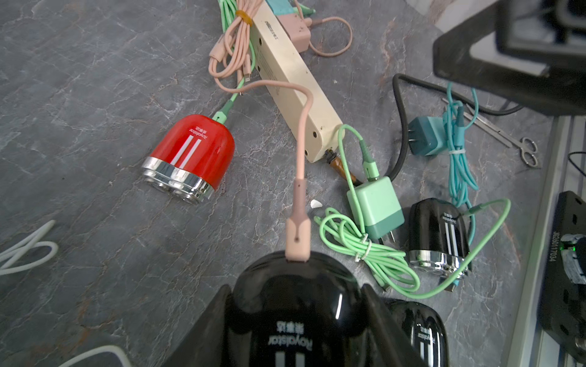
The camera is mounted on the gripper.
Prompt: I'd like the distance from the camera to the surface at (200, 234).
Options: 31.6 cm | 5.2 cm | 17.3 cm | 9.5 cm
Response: 17.3 cm

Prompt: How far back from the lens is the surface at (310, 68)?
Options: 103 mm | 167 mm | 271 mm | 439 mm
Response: 271 mm

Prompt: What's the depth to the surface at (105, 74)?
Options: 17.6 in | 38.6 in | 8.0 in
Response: 8.0 in

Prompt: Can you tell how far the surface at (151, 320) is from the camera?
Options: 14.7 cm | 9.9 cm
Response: 14.7 cm

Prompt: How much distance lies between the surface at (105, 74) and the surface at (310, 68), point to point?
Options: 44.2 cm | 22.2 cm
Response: 22.2 cm

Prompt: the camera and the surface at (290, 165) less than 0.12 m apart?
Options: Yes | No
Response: No

